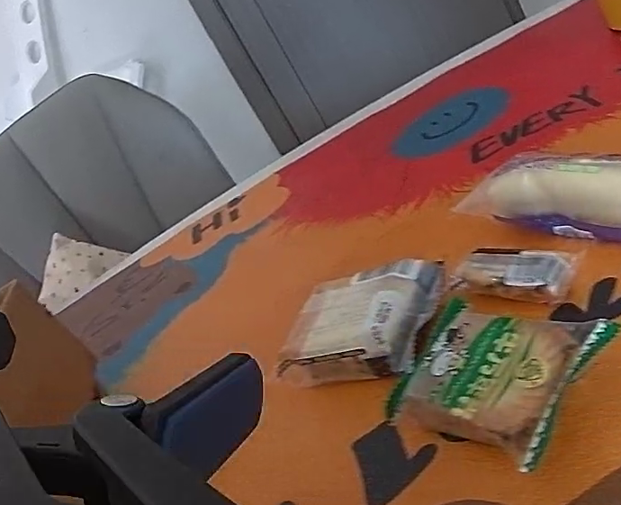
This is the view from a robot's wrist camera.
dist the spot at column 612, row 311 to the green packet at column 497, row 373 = 2 inches.
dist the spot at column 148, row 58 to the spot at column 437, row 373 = 72 inches.
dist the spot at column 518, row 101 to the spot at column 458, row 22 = 64 inches.
